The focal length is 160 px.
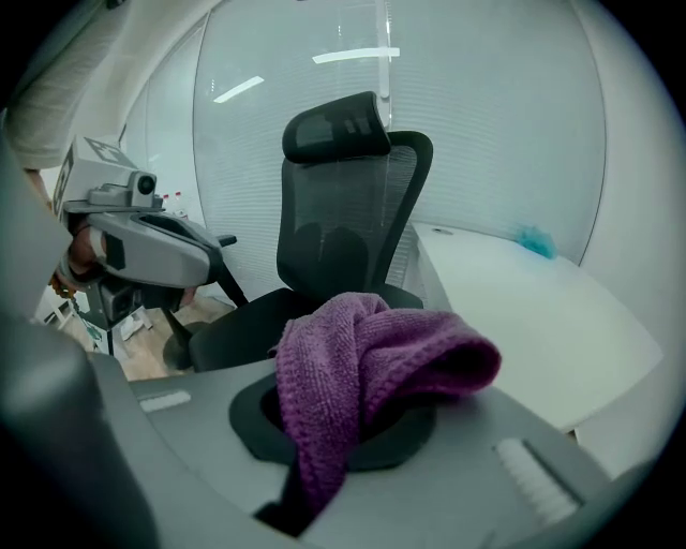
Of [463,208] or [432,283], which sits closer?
[432,283]

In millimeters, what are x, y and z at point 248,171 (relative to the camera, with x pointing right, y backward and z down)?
(-453, -654, -500)

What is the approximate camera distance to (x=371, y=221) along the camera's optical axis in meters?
0.424

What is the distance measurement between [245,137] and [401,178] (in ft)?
2.491

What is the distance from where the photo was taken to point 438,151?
1.369 feet

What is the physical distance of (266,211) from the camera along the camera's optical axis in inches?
28.74

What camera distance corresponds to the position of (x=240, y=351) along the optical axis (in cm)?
40.3

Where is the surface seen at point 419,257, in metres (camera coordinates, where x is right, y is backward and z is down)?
(0.198, -0.378, -0.037)

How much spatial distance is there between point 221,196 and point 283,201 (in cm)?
54.3

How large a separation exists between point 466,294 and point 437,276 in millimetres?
51

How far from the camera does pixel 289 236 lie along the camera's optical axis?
1.909 feet

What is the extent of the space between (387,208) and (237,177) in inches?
31.21

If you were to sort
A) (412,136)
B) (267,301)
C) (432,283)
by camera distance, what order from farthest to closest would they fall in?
(267,301) > (412,136) > (432,283)

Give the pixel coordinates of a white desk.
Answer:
[516,312]

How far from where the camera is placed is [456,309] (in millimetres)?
154

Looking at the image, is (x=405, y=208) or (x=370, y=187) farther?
(x=370, y=187)

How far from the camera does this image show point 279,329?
494 mm

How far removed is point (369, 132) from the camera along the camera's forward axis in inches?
12.33
